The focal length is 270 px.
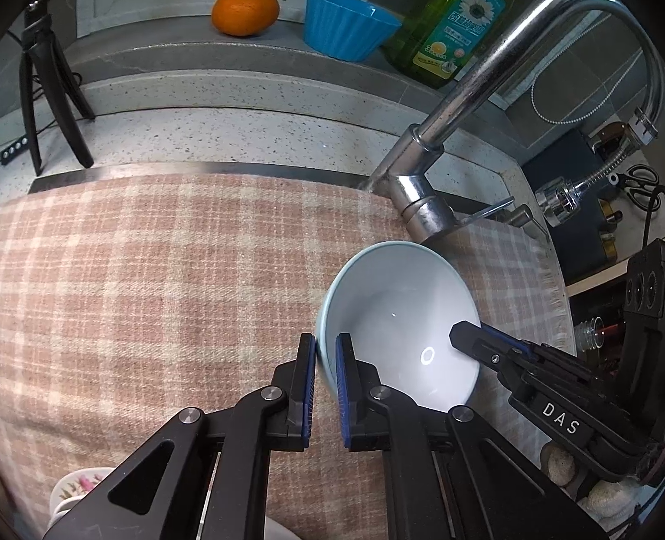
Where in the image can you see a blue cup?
(347, 27)

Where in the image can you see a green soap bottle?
(447,31)

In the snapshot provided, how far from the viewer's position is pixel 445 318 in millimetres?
170

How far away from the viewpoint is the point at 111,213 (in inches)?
5.81

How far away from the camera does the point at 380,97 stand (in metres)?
0.285

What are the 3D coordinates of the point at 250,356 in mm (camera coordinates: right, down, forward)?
(-51, 54, 154)

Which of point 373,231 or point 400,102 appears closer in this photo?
point 373,231

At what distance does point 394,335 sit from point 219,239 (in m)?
0.136

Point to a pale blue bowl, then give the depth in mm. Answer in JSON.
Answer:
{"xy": [399, 317], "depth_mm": 172}

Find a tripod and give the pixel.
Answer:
(48,92)

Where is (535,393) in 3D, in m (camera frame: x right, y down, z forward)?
(0.090, 0.054, 0.083)

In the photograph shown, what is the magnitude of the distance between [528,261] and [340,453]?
1.176 ft

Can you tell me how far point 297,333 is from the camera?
0.559 ft

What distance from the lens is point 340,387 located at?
86 mm

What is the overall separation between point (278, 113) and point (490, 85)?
243 millimetres

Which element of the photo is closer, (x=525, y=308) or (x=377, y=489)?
(x=377, y=489)

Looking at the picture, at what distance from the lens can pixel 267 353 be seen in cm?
15.9

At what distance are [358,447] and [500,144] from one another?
510 mm

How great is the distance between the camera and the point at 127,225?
0.150 meters

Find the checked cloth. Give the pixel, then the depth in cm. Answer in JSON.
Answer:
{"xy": [156, 287], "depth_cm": 14.5}

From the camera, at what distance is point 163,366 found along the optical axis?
0.130m
